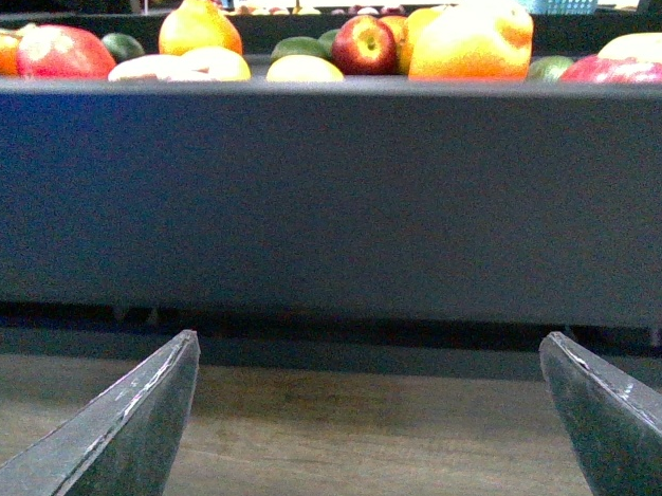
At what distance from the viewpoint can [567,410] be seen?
0.090m

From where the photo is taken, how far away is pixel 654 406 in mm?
72

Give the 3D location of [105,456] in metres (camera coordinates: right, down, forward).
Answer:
(-0.035, 0.033, 0.065)

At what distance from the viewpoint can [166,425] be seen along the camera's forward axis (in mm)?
84

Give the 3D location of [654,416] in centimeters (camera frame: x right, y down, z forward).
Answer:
(5.5, 2.8, 7.0)

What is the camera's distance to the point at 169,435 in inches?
3.35

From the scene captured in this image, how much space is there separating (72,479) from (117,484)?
0.48 inches

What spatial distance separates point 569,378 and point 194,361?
0.084 m

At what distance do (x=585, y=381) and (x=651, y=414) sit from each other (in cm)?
1.4

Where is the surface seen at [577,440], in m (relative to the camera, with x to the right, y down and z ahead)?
(0.052, 0.040, 0.087)

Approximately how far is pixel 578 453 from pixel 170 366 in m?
0.086

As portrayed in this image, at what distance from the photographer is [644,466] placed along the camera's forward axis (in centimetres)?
7.1

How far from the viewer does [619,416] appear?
75 mm

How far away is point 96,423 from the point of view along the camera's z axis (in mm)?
67

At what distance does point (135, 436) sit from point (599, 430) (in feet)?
0.285

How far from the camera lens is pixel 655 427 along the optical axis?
68 millimetres

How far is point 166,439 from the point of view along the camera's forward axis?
0.084 meters
